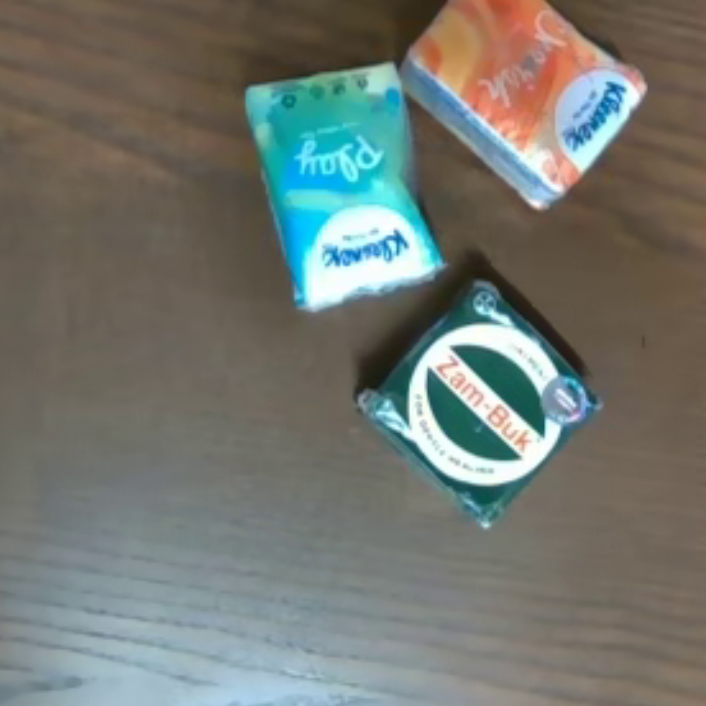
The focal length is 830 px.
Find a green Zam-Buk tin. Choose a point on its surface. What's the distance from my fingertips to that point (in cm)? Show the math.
Where the fingertips would meet: pixel (368, 695), depth ≈ 9.5 cm
Green Zam-Buk tin: pixel (479, 407), depth ≈ 29.0 cm
Forward = object depth − fingertip depth = 29.0 − 9.5 = 19.5 cm
Right of the fingertips ≈ 3.7 cm
Down from the fingertips ≈ -3.1 cm
Distance = √(forward² + right² + down²) = √(19.5² + 3.7² + (-3.1)²) = 20.1 cm
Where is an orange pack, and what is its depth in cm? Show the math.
Pixel: (535, 95)
Edges: (438, 14), (600, 151)
Apparent size = √((600 − 438)² + (151 − 14)²) = 212 px
Real size ≈ 7.3 cm
Distance = focal length × real size ÷ apparent size = 830 × 7.3 ÷ 212 = 28.6 cm
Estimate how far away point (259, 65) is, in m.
0.304
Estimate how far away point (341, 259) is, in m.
0.278
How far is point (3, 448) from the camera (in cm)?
29.4
